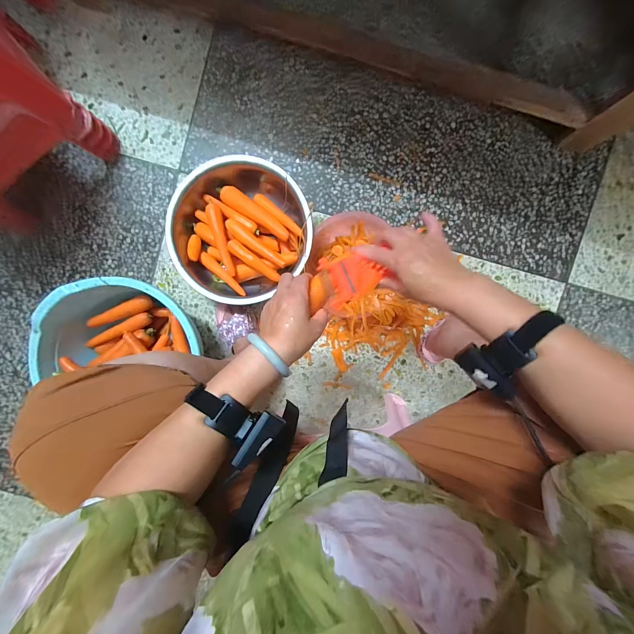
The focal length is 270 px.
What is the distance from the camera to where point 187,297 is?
0.752m

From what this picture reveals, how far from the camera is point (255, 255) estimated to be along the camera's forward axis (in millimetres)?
662

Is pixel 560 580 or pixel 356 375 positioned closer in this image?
pixel 560 580

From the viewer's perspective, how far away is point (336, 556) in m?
0.175

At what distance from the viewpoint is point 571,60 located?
717 millimetres

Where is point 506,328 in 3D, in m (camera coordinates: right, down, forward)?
(0.197, 0.012, 0.283)

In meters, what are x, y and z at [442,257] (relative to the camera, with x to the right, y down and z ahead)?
(0.154, -0.073, 0.335)

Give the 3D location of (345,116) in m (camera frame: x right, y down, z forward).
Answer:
(0.077, -0.540, 0.737)

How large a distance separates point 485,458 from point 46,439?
1.636 feet

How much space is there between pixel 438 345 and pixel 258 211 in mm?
577

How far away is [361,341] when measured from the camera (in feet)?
2.479

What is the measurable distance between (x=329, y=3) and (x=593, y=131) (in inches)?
29.33

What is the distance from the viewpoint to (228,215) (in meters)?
0.686

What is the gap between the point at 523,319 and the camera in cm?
27.6

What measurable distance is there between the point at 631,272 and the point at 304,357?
944mm

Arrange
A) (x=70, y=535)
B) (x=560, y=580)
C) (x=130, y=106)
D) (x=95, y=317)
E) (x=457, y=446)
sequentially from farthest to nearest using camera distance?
(x=130, y=106) > (x=95, y=317) > (x=457, y=446) > (x=70, y=535) > (x=560, y=580)

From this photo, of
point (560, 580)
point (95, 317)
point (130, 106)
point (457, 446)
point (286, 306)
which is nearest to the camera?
point (560, 580)

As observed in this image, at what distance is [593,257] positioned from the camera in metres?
0.761

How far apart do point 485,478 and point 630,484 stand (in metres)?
0.188

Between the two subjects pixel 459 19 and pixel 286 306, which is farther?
pixel 459 19

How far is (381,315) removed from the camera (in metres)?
0.658

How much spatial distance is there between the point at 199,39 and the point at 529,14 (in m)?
0.872
